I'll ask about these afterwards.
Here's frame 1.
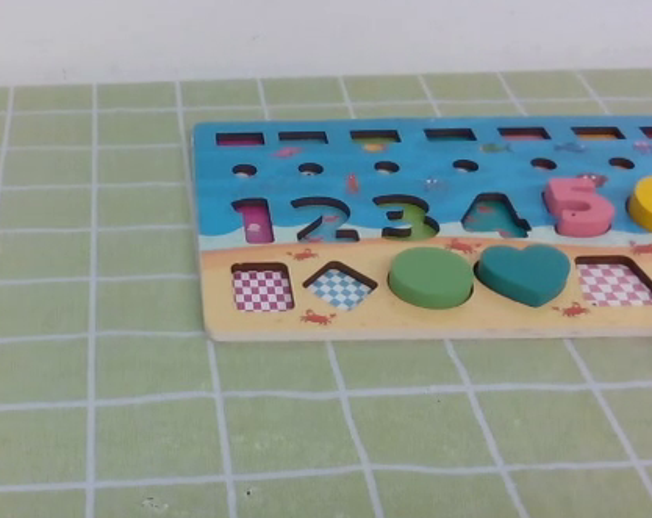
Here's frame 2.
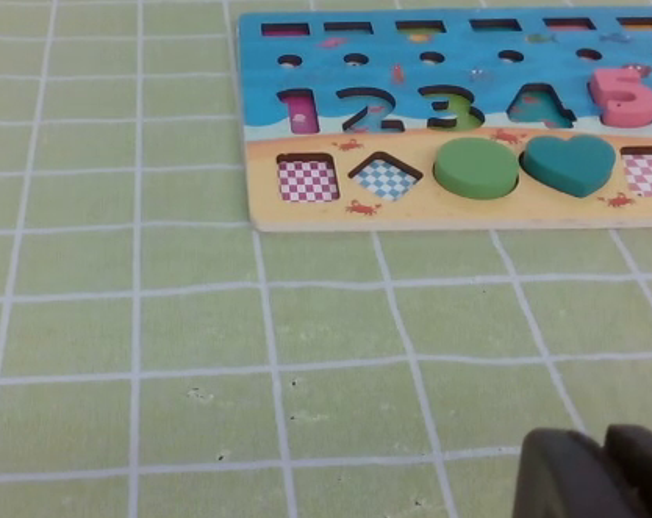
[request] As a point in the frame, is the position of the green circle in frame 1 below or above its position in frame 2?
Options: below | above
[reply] below
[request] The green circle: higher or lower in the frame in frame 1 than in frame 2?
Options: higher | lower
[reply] lower
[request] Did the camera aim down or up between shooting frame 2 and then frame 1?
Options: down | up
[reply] up
